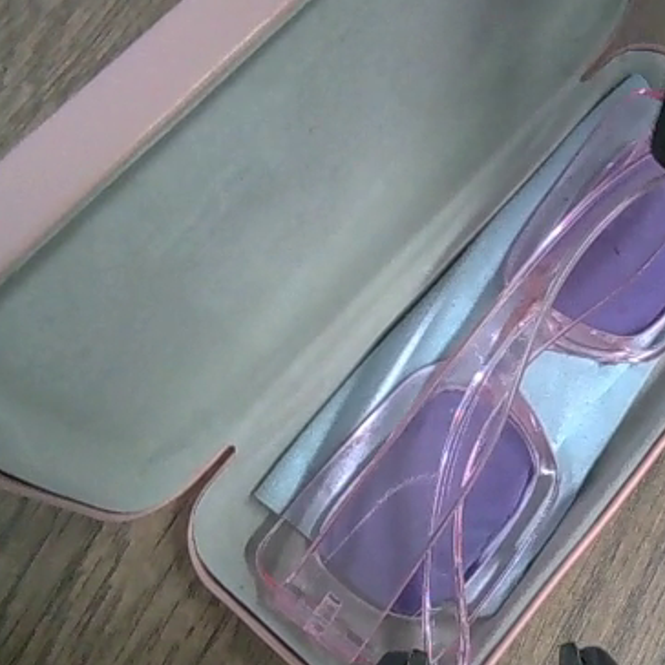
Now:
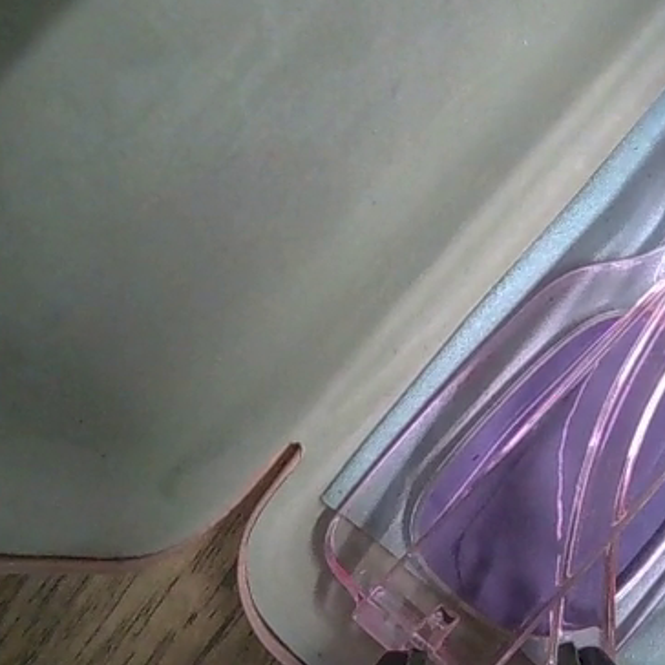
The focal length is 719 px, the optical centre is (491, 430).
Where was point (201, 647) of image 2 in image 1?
[200, 650]
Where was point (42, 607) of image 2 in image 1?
[80, 639]
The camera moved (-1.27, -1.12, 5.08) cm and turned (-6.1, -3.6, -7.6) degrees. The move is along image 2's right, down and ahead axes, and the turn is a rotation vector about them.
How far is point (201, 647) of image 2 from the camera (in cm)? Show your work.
Match in image 1: (200, 650)
Lens distortion: small
Without the rotation = (200, 650) rotated by (6.1, 3.6, 7.6) degrees = (237, 530)
Shift in y = 530 - 647 = -117 px
Pixels from centre = 530 - 430 = 100 px
Depth = (focal length * move down - pixels from centre * move ahead) / shift = (719 * (-1.12) - 100 * 5.08) / (-117) = (-805.28 - 508) / (-117) = -1313.28 / (-117) = 11.2 cm
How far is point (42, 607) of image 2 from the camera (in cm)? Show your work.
Match in image 1: (80, 639)
Lens distortion: small
Without the rotation = (80, 639) rotated by (6.1, 3.6, 7.6) degrees = (128, 503)
Shift in y = 503 - 607 = -104 px
Pixels from centre = 503 - 430 = 73 px
Depth = (focal length * move down - pixels from centre * move ahead) / shift = (719 * (-1.12) - 73 * 5.08) / (-104) = (-805.28 - 370.84) / (-104) = -1176.12 / (-104) = 11.3 cm
